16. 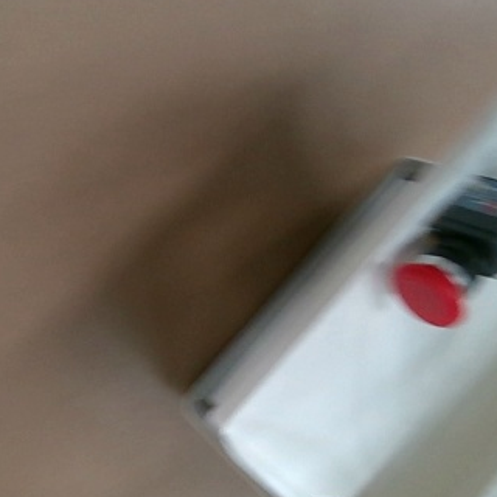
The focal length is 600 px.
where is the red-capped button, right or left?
Right.
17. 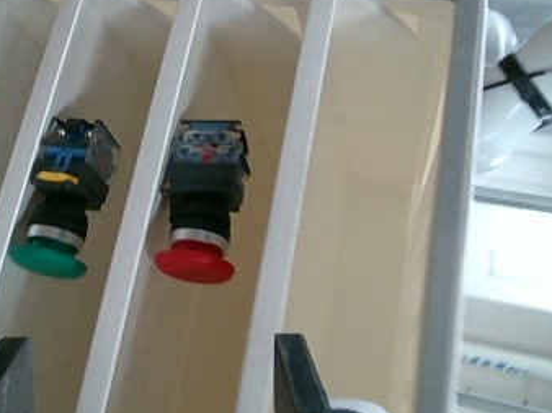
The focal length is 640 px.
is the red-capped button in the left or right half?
Left.
